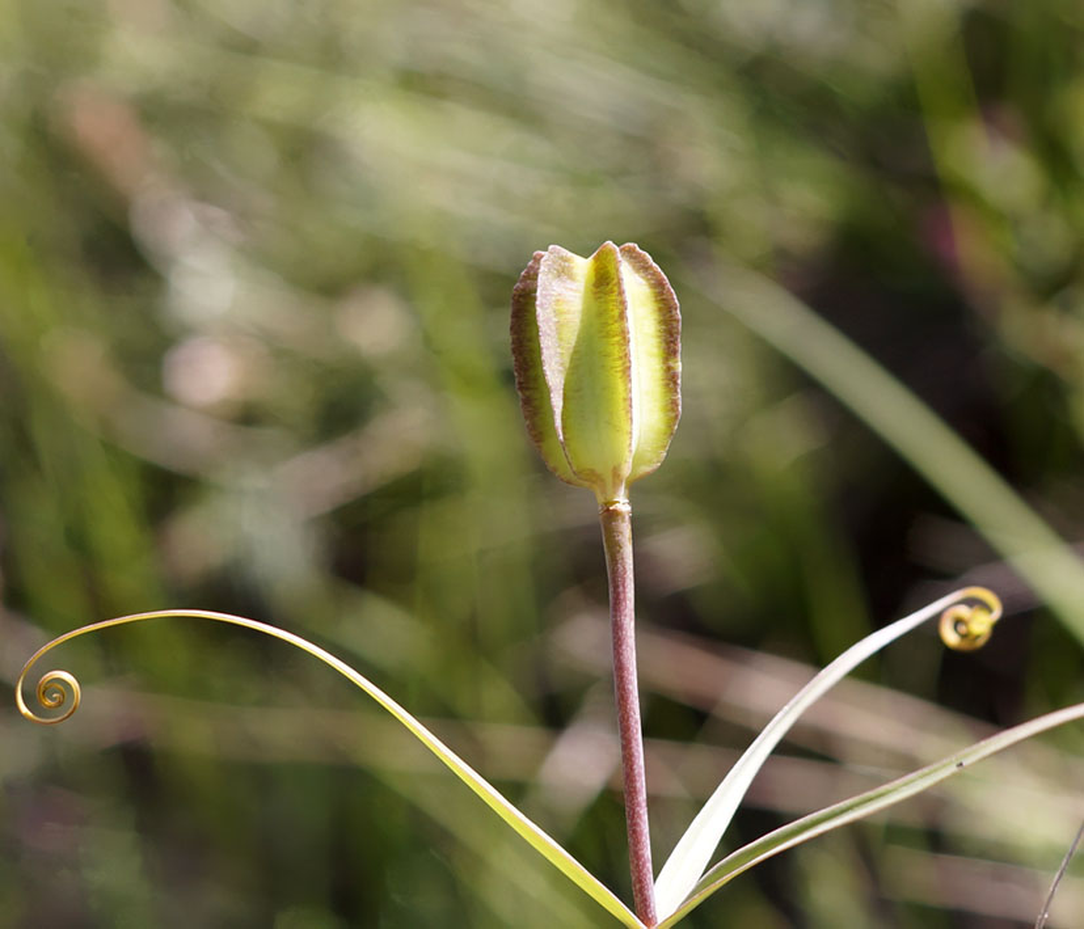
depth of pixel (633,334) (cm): 16.8
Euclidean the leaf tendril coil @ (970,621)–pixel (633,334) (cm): 5.3
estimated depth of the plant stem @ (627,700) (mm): 158
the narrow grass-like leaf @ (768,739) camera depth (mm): 172
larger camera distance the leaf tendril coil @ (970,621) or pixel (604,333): leaf tendril coil @ (970,621)
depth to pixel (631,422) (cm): 16.7
